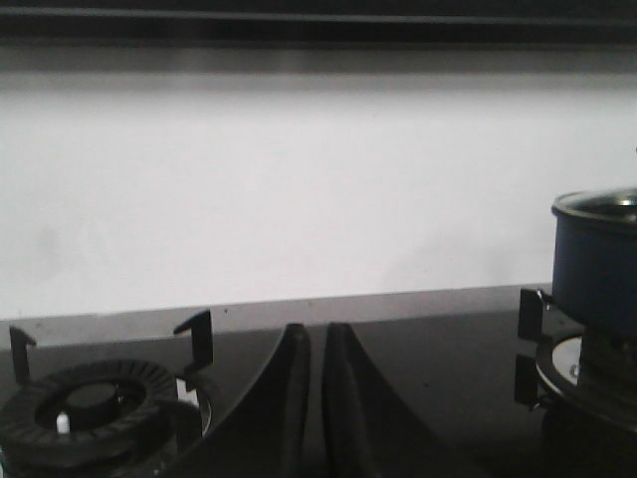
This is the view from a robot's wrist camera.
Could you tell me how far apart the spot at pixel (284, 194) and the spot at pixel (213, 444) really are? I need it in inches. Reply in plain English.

From the spot at pixel (284, 194) to the spot at pixel (213, 444) it is 20.4 in.

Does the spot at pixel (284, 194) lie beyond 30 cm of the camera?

yes

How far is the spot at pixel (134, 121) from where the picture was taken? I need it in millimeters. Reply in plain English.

The distance from the camera to the spot at pixel (134, 121) is 531 mm.

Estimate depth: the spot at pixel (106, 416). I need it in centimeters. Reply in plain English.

Measured from the camera, the spot at pixel (106, 416) is 32.6 cm away.

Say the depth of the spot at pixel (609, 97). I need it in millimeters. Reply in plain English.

The z-distance from the camera to the spot at pixel (609, 97) is 623 mm.

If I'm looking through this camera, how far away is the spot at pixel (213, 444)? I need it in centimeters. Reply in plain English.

The spot at pixel (213, 444) appears at a camera distance of 6.1 cm.

